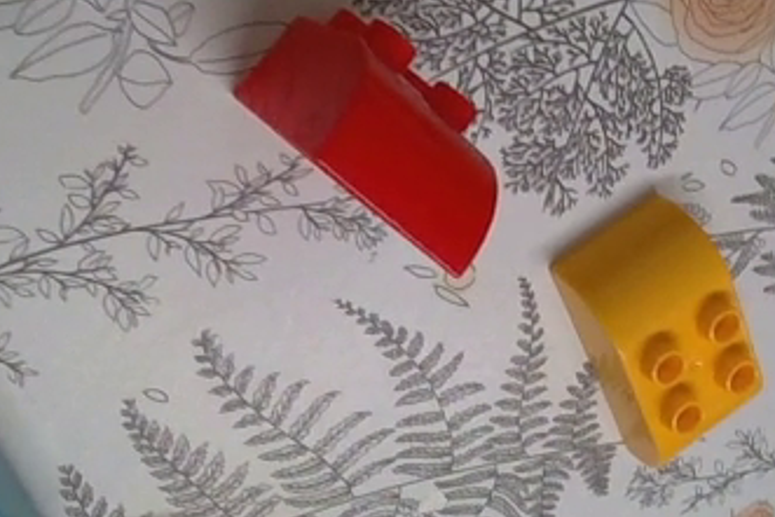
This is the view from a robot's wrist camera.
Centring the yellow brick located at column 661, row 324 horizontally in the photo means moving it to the left.
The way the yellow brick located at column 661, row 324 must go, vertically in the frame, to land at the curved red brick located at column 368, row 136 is up.
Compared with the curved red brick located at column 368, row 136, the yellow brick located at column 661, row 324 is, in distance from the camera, farther.
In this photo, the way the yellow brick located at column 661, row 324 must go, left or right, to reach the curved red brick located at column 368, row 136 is left.
